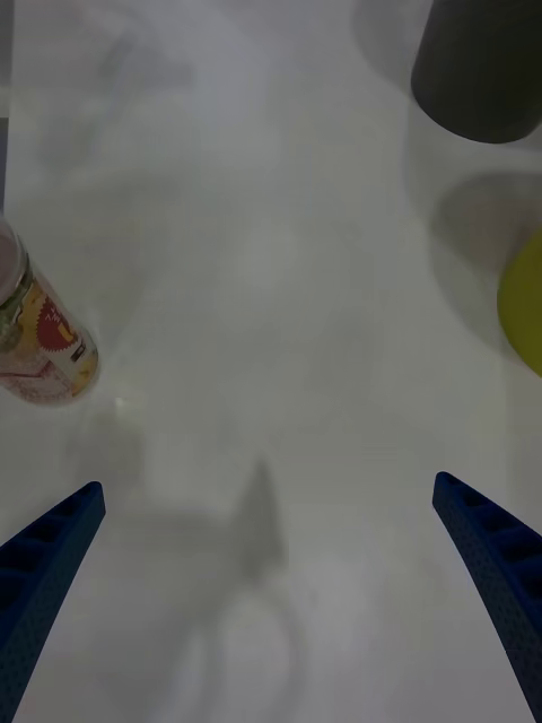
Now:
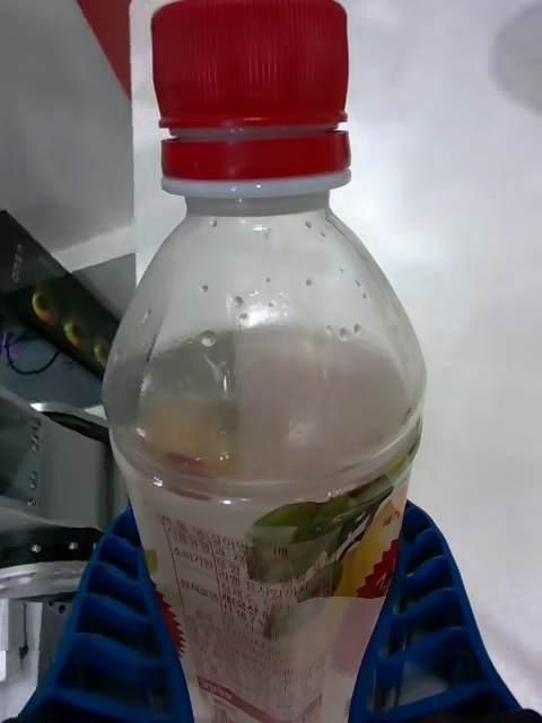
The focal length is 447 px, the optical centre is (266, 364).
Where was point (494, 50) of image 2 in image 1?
[355, 6]
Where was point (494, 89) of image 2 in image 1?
[348, 38]
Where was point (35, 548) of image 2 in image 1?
out of view
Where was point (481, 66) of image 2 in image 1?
[344, 16]
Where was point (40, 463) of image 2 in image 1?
out of view
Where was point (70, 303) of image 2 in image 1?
out of view
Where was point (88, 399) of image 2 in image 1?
out of view
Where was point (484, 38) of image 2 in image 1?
out of view
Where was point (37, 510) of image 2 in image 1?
out of view
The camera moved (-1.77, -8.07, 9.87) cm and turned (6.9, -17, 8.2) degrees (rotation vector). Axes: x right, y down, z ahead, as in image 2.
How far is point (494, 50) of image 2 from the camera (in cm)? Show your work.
In image 1: (355, 6)
Lens distortion: too large to triangulate
Depth by eye ≈ 43.7 cm
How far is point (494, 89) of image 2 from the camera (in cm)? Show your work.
In image 1: (348, 38)
Lens distortion: too large to triangulate
Depth by eye ≈ 41.3 cm
